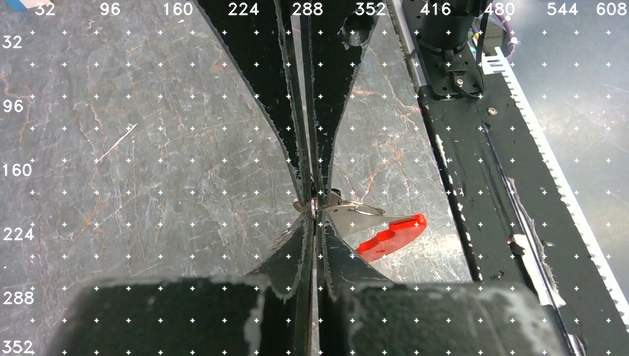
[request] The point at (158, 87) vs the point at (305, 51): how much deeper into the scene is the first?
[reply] 36.2 centimetres.
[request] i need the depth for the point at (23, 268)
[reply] 33.7 centimetres.
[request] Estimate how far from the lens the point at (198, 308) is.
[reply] 3.2 centimetres.
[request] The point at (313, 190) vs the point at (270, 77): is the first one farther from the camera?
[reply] Yes.
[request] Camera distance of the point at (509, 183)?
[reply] 35.4 centimetres.
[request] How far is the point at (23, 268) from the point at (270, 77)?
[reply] 41.0 centimetres.
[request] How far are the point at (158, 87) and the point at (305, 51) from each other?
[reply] 43.5 centimetres.
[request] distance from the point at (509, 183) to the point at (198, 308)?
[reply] 39.3 centimetres.
